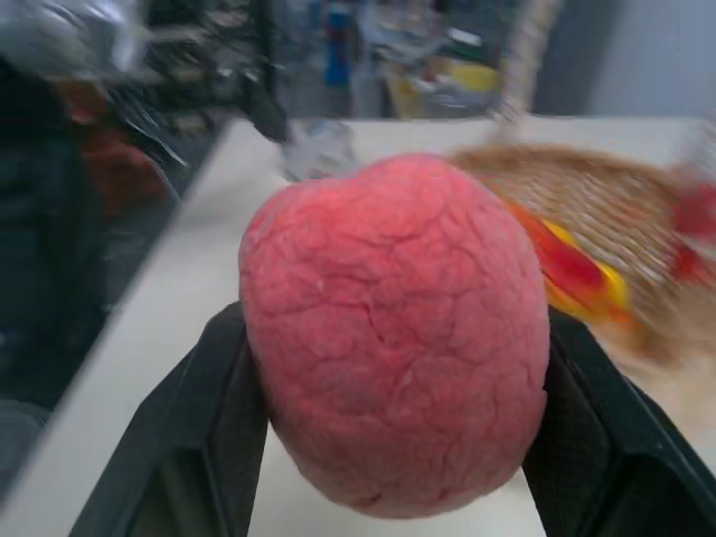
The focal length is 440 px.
Operator: The point at x=206, y=387 or the point at x=294, y=162, which one's closer?
Robot: The point at x=206, y=387
Operator: Which is nearer to us in this shot, the point at x=614, y=181 or the point at x=346, y=495?
Robot: The point at x=346, y=495
Operator: So how far away from us is the point at x=341, y=389 in this picture?
Robot: 6.2 cm
